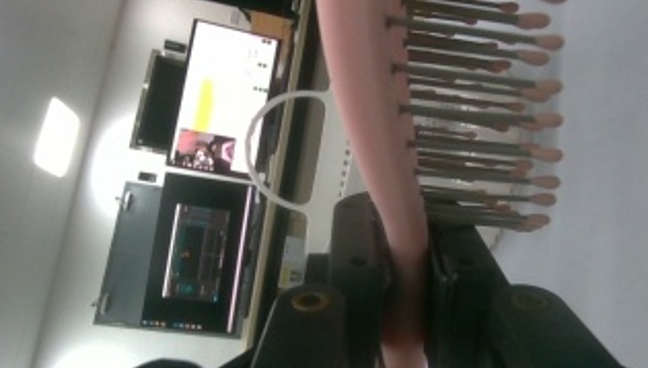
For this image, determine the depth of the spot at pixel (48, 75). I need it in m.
About 3.85 metres

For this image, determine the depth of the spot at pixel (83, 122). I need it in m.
About 4.18 metres

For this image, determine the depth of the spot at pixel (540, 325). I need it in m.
About 0.06 metres

